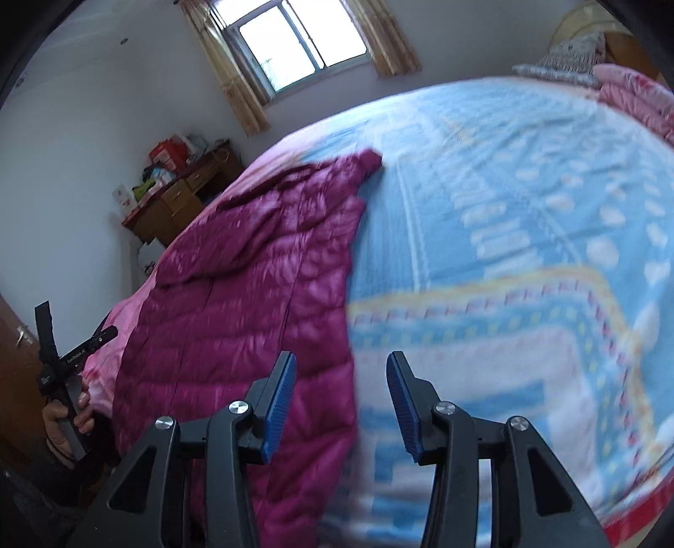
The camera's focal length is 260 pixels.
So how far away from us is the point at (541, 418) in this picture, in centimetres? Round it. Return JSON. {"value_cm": 9}
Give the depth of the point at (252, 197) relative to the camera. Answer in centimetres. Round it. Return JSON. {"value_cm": 48}
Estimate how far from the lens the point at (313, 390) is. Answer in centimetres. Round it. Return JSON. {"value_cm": 17}
